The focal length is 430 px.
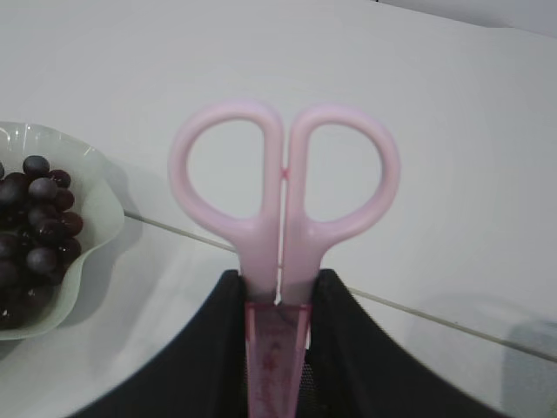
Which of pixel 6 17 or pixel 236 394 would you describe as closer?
pixel 236 394

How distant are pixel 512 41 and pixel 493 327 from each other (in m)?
0.518

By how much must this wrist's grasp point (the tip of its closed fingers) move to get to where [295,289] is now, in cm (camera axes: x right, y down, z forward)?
(0.5, 0.1, -0.6)

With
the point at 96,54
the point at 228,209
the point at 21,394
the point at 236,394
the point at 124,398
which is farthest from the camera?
the point at 96,54

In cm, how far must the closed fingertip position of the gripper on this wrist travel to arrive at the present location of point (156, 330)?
21.9

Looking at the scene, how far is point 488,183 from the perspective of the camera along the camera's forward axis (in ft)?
1.451

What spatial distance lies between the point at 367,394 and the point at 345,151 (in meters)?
0.408

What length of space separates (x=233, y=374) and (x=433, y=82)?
0.556 m

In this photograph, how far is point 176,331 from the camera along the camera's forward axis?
1.012 feet

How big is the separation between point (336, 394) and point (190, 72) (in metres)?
0.511

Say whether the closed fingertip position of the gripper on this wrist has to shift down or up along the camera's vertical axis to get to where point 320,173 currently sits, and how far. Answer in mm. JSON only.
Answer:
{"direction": "up", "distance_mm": 45}

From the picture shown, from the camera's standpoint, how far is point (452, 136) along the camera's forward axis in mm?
493

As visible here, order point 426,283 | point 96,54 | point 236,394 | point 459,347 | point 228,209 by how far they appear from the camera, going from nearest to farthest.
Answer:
point 236,394, point 459,347, point 426,283, point 228,209, point 96,54

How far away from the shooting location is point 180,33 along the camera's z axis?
1.995 ft

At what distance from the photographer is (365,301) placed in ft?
1.108

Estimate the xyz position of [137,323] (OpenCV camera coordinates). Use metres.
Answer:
(-0.103, 0.094, 0.310)

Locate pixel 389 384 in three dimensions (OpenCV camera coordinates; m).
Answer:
(0.017, 0.030, 0.067)

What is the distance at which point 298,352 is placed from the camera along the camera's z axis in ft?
0.412

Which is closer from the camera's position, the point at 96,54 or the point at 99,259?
the point at 99,259

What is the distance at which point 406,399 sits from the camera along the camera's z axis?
63 mm

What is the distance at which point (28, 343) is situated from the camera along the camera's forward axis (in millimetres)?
295

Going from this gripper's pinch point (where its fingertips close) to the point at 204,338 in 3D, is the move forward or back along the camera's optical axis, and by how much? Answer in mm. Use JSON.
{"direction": "back", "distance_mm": 38}

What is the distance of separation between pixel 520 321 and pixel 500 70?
0.402 metres

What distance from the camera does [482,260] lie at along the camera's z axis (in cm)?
37.4

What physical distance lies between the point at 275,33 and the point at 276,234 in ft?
1.900

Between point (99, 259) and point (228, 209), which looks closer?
point (99, 259)

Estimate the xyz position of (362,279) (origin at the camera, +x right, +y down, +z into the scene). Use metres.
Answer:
(0.067, 0.072, 0.352)
